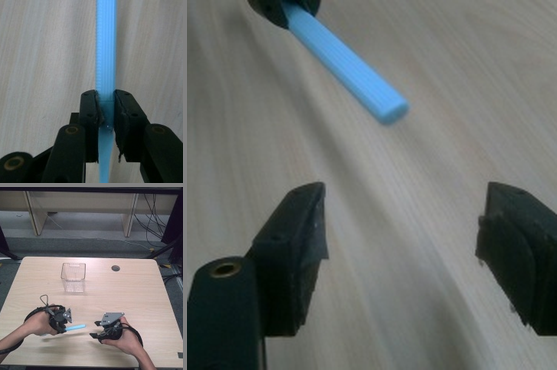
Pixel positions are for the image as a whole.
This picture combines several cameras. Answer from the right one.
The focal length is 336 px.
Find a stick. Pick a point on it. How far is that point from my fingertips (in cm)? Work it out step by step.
Where the fingertips would meet: at (401, 204), depth ≈ 11.2 cm
Stick: at (352, 68), depth ≈ 12.7 cm
Forward = object depth - fingertip depth = 12.7 - 11.2 = 1.5 cm
Right of the fingertips ≈ -1.7 cm
Down from the fingertips ≈ -5.1 cm
Total distance = sqrt(forward^2 + right^2 + down^2) = sqrt(1.5^2 + (-1.7)^2 + (-5.1)^2) = 5.6 cm
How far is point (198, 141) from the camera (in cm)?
16.7
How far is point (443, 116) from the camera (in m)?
0.174
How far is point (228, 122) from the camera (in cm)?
17.3
